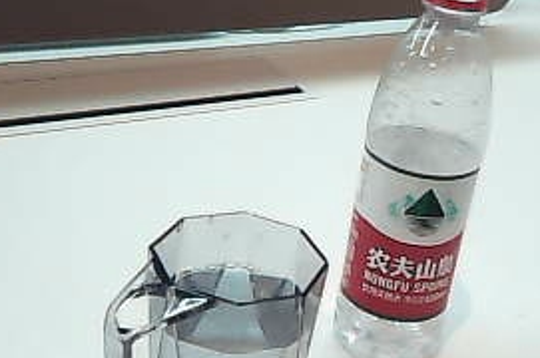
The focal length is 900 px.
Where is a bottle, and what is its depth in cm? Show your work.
Position in the image: (431, 106)
Endpoints: (364, 153), (476, 177)
Size in the image = √((476 - 364)² + (177 - 153)²) = 115 px
Actual size ≈ 6.0 cm
Distance = focal length × actual size / size in the image = 900 × 6.0 / 115 = 47.0 cm
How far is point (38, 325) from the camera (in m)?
0.52
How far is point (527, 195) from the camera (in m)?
0.77
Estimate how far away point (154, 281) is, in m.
0.40
